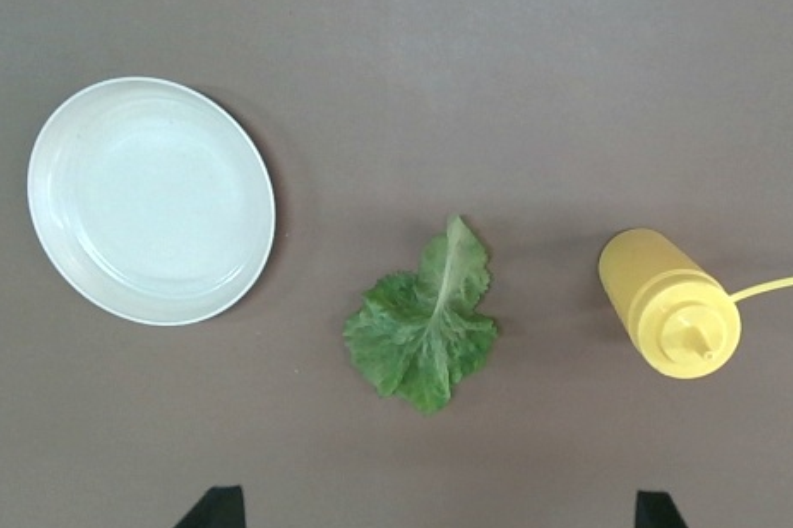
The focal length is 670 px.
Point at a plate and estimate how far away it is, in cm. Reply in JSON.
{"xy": [149, 191], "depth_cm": 54.0}
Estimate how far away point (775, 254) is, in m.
0.544
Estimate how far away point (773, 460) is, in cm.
58.8
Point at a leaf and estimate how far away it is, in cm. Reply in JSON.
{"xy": [415, 336], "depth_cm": 55.2}
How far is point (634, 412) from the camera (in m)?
0.581
